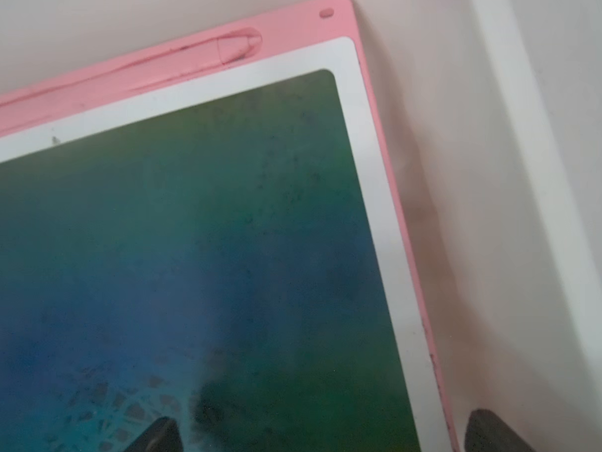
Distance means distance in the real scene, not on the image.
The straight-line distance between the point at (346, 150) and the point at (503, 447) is 7.5 centimetres.
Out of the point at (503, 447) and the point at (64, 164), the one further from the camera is the point at (64, 164).
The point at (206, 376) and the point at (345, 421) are 4.1 centimetres apart.
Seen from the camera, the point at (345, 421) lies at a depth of 9.1 centimetres.
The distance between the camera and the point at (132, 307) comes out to 9.6 centimetres.
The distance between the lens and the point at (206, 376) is 9.4 centimetres.
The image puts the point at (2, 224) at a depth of 9.9 centimetres.
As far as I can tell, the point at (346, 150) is 9.9 centimetres from the camera.
